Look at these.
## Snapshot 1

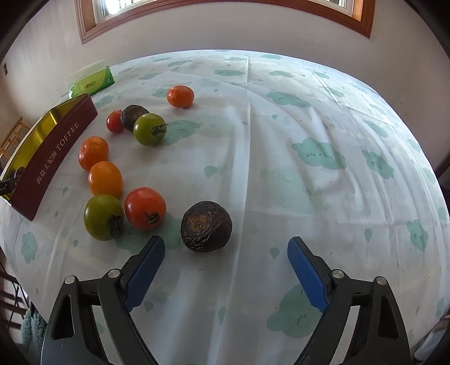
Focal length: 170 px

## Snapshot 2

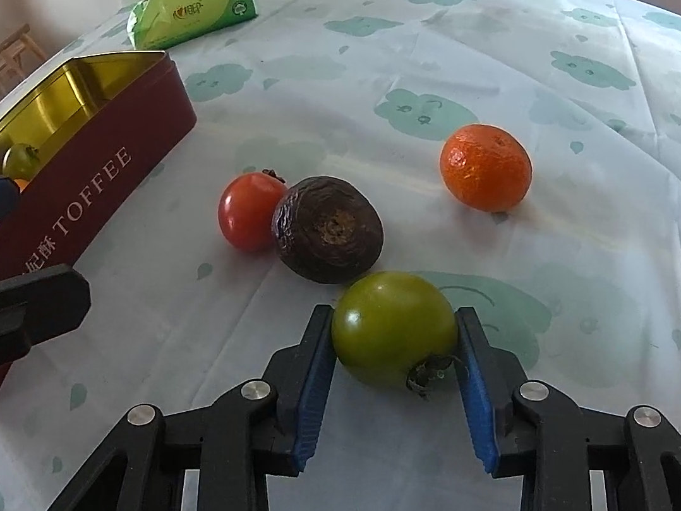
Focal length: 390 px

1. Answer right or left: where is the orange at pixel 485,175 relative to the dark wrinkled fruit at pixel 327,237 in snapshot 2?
right
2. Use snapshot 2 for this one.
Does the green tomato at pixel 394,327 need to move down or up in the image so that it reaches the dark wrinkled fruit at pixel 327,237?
up
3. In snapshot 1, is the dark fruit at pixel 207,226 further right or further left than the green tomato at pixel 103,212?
right
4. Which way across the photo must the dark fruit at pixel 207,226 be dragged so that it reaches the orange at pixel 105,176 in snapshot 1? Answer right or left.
left
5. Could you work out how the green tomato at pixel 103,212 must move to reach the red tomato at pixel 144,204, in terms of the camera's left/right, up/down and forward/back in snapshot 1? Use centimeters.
right 3.2 / up 0.6 / forward 0.8
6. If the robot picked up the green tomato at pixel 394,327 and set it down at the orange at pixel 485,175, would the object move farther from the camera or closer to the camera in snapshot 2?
farther
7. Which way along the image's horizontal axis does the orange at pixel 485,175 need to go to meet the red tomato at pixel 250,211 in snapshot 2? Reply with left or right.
left
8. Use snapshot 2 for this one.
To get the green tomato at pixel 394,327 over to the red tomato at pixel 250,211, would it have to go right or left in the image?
left
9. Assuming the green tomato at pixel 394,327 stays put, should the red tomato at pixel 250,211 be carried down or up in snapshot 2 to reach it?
down
